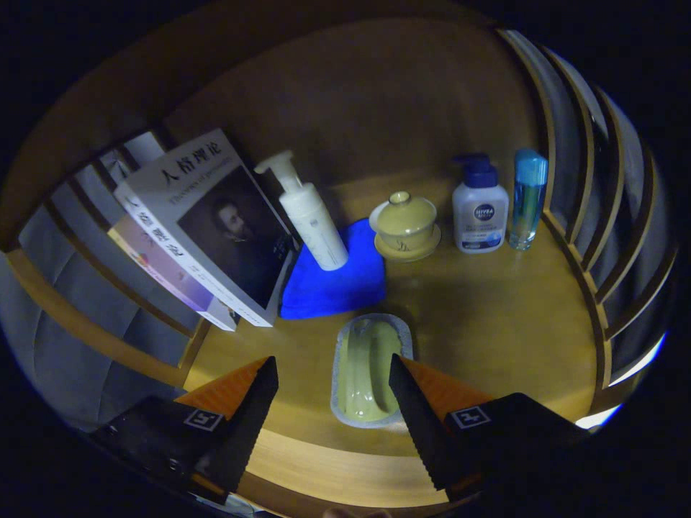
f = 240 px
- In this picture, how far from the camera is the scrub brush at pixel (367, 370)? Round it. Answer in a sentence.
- The distance between the lens and the scrub brush at pixel (367, 370) is 16 cm.
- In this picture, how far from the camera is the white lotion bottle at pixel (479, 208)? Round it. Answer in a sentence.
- The distance between the lens and the white lotion bottle at pixel (479, 208) is 21 cm.
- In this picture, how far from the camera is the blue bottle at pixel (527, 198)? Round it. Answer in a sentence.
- The distance between the lens and the blue bottle at pixel (527, 198) is 18 cm.
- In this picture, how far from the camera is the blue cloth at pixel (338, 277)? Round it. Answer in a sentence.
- The distance between the lens and the blue cloth at pixel (338, 277) is 29 cm.
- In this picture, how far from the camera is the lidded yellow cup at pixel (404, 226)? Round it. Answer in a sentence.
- The distance between the lens and the lidded yellow cup at pixel (404, 226) is 25 cm.
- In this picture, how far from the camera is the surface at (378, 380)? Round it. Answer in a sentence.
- The distance between the lens and the surface at (378, 380) is 16 cm.
